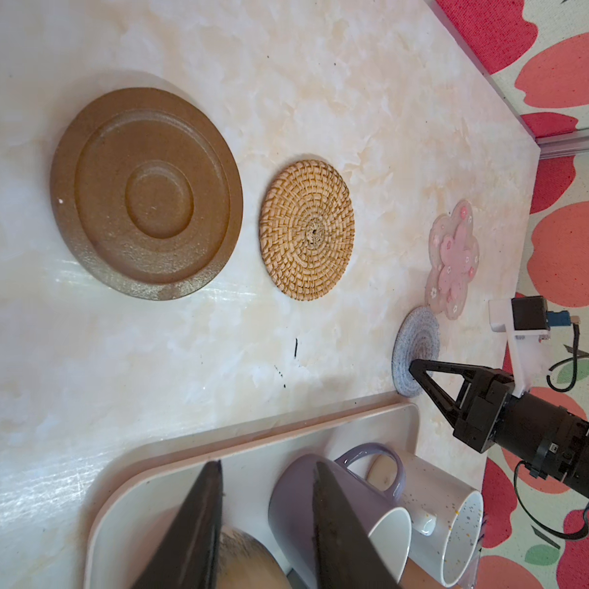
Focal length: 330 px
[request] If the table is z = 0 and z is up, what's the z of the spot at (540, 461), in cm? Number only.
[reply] 14.2
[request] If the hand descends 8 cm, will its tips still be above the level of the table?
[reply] yes
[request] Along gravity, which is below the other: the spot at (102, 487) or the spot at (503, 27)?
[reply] spot at (102, 487)
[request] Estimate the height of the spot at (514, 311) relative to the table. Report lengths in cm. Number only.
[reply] 10.0
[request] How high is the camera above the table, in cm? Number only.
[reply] 20.1
